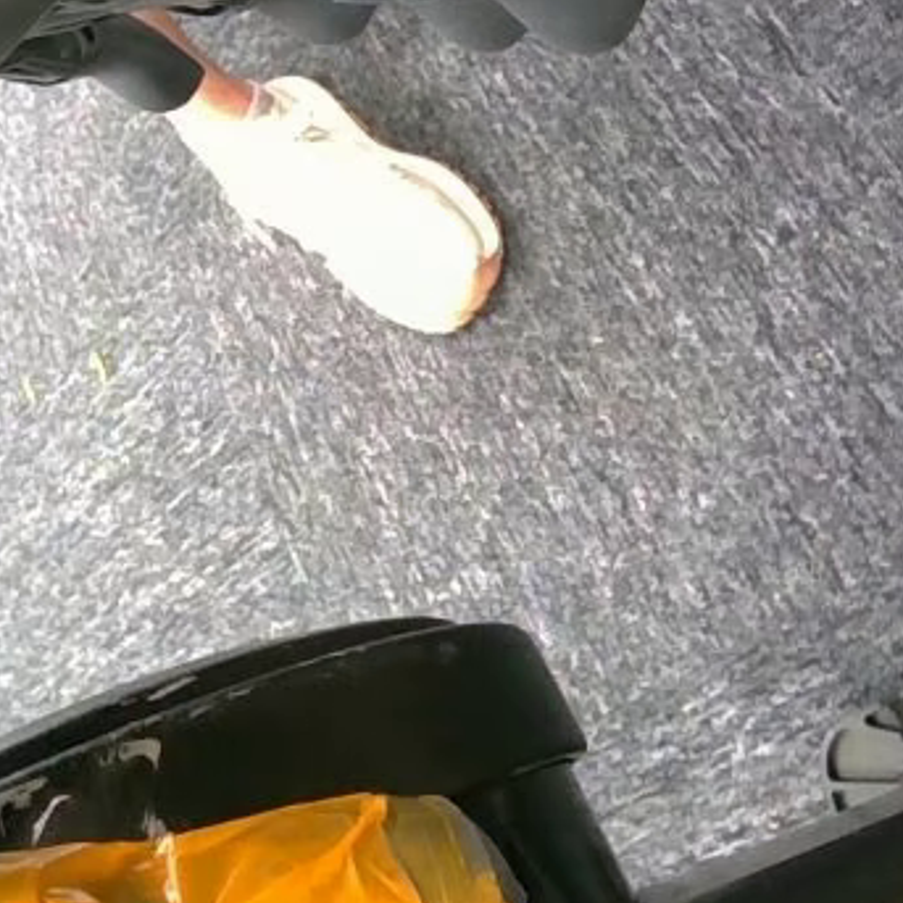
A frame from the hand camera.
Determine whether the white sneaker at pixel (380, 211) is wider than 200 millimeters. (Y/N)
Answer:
N
